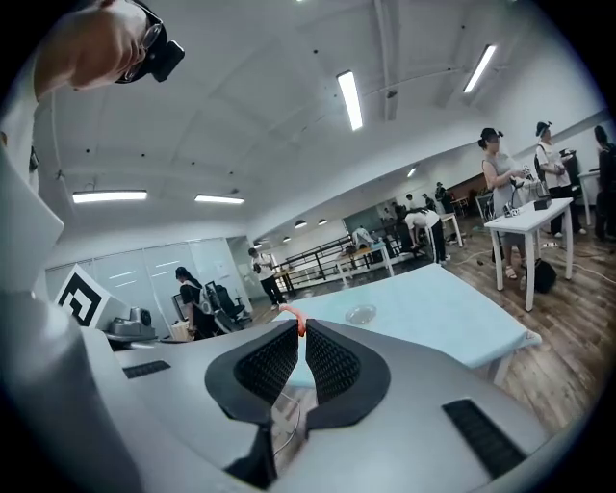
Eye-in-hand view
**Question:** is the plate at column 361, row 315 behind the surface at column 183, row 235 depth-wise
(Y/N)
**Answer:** N

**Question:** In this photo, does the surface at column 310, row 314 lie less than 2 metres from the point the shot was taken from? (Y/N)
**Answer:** Y

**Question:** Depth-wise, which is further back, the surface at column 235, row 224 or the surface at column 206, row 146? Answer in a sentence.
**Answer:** Looking at the surface at column 235, row 224 and the surface at column 206, row 146, the one further back is the surface at column 235, row 224.

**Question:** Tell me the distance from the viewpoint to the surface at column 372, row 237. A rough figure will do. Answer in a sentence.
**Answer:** From the look of it, the surface at column 372, row 237 is 2.8 metres from the camera.

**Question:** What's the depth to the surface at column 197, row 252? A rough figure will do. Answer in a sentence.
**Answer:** The picture puts the surface at column 197, row 252 at a depth of 3.0 metres.

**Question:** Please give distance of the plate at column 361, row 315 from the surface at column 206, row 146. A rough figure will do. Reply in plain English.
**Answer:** Straight-line distance, the plate at column 361, row 315 to the surface at column 206, row 146: 3.5 metres.

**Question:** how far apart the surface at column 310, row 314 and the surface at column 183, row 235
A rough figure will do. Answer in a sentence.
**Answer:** The Euclidean distance from the surface at column 310, row 314 to the surface at column 183, row 235 measures 3.5 metres.

